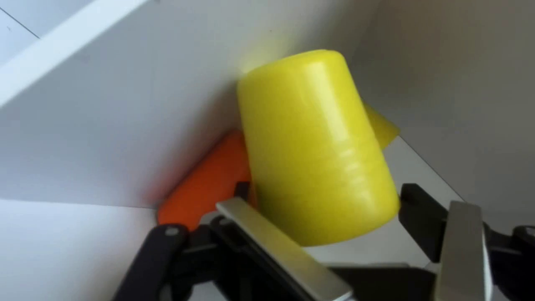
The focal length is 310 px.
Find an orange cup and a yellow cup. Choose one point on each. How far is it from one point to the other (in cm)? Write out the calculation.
Orange cup: at (207, 184), depth ≈ 18.8 cm
Yellow cup: at (313, 146), depth ≈ 13.2 cm
Difference in the image plane ≈ 6.2 cm
Depth difference = 18.8 - 13.2 = 5.6 cm
Distance = sqrt(difference in the image plane^2 + depth difference^2) = sqrt(6.2^2 + 5.6^2) = 8.4 cm
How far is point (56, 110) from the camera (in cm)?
8.8
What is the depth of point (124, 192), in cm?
16.1
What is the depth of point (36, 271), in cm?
10.2
